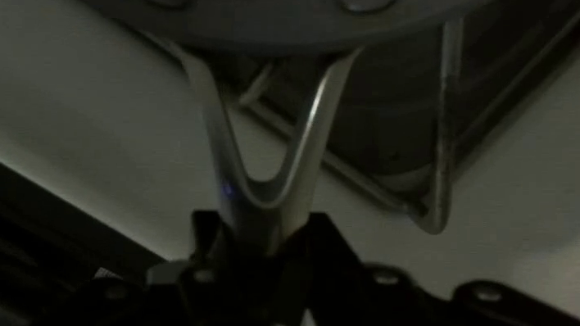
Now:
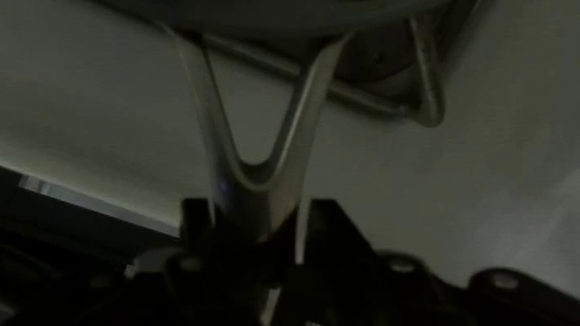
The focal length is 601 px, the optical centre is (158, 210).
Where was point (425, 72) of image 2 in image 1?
[440, 188]
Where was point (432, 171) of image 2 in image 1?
[416, 264]
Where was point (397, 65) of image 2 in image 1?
[411, 165]
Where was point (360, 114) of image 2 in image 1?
[368, 201]
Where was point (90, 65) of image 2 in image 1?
[137, 107]
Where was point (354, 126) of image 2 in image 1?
[359, 211]
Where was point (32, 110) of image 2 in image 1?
[72, 136]
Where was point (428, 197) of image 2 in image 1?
hidden
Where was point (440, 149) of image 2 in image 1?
[429, 246]
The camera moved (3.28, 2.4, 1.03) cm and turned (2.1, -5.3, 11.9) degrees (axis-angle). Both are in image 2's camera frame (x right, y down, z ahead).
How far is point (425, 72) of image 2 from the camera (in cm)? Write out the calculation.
Match in image 1: (440, 188)
Lens distortion: small
With the camera's turn undone = (440, 188) rotated by (-2.1, 5.3, -11.9) degrees = (501, 143)
Shift in x = 501 − 425 = 76 px
Pixels from centre = 501 − 158 = 343 px
Depth = (focal length × move right − pixels from centre × move ahead) / shift = (601 × 3.28 − 343 × 1.03) / 76 = (1971.28 − 353.29) / 76 = 1617.99 / 76 = 21.3 cm
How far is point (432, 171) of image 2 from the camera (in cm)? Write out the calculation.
Match in image 1: (416, 264)
Lens distortion: small
With the camera's turn undone = (416, 264) rotated by (-2.1, 5.3, -11.9) degrees = (493, 226)
Shift in x = 493 − 432 = 61 px
Pixels from centre = 493 − 158 = 335 px
Depth = (focal length × move right − pixels from centre × move ahead) / shift = (601 × 3.28 − 335 × 1.03) / 61 = (1971.28 − 345.05) / 61 = 1626.23 / 61 = 26.7 cm
